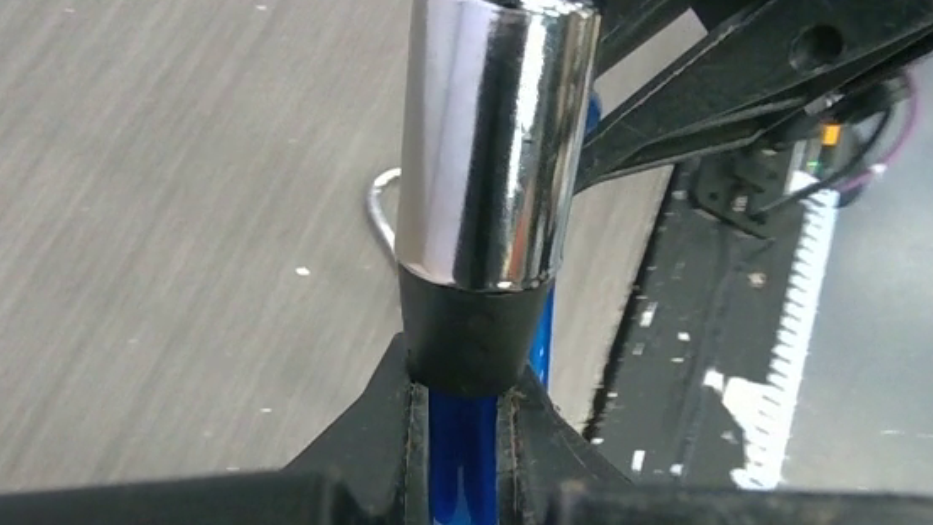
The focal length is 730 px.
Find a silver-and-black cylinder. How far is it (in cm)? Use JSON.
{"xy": [501, 39], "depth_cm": 8.7}
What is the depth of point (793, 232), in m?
0.534
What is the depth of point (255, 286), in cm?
41.2
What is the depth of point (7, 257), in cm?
37.8
